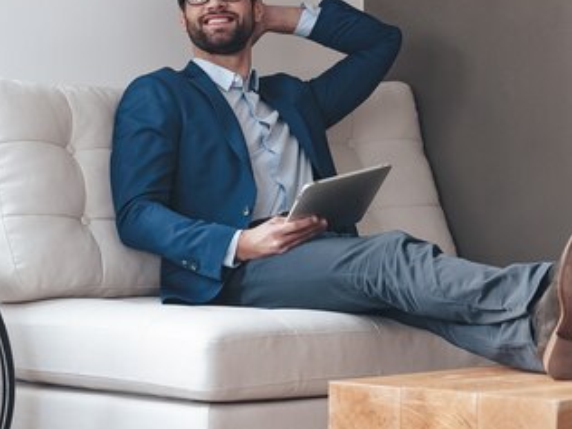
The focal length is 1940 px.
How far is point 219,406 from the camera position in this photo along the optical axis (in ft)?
11.9

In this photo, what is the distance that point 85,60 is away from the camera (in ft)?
14.9

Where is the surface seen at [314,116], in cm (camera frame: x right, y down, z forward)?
(7, -23, 453)

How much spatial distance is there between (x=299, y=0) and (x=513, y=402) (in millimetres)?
1996

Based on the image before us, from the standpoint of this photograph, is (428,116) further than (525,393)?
Yes

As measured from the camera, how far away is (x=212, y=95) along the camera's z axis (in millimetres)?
4311

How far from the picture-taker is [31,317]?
3.98m

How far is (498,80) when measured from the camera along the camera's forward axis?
4757 mm

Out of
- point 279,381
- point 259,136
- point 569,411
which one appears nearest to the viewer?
point 569,411

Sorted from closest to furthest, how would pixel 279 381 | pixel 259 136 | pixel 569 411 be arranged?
pixel 569 411 → pixel 279 381 → pixel 259 136

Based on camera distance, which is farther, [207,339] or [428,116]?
[428,116]

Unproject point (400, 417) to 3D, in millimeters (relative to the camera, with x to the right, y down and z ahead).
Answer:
(200, 352, 3359)

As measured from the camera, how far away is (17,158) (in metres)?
4.07

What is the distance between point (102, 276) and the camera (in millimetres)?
4145

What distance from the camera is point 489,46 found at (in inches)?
188

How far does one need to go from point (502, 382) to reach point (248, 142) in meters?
1.19

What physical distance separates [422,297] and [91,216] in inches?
33.7

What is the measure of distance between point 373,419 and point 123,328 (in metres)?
0.60

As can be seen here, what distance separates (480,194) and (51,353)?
1.35m

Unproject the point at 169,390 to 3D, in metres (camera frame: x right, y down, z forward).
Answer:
(-0.22, 0.33, 3.66)

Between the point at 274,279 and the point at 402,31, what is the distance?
1.25 m

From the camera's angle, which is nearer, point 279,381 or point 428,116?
point 279,381

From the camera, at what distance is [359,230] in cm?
470
